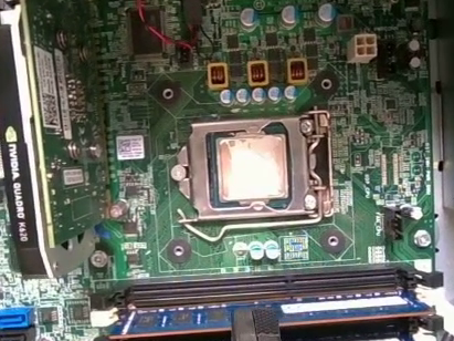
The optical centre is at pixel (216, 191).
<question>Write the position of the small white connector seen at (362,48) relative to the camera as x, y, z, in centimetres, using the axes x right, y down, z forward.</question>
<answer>6.5, -6.4, 19.5</answer>
